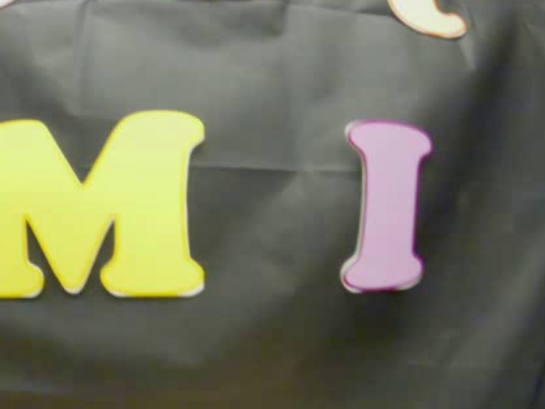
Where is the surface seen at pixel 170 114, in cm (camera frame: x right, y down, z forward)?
(-14.7, -16.3, 62.9)

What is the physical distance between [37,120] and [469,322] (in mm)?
856

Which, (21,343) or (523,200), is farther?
(523,200)

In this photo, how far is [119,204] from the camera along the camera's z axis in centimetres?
58.9

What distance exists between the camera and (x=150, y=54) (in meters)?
0.651

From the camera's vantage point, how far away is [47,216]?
0.565m

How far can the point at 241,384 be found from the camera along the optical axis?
2.004 feet

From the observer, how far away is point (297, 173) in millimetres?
658

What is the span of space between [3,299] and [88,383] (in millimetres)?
205

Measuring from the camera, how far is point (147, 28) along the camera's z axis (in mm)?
659

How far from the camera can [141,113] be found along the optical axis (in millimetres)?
621

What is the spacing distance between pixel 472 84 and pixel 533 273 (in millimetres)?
443

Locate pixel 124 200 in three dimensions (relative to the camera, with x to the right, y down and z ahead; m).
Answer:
(-0.212, -0.012, 0.591)

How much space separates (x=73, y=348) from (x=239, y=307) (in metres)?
0.265

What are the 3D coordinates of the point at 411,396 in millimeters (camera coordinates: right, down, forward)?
(280, 382, 689)

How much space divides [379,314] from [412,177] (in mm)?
267

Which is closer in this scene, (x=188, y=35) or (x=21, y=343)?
(x=21, y=343)

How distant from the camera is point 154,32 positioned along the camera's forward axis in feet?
2.165

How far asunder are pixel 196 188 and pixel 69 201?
0.623 ft

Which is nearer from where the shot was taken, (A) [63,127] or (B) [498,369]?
(A) [63,127]

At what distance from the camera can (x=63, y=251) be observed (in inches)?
22.18
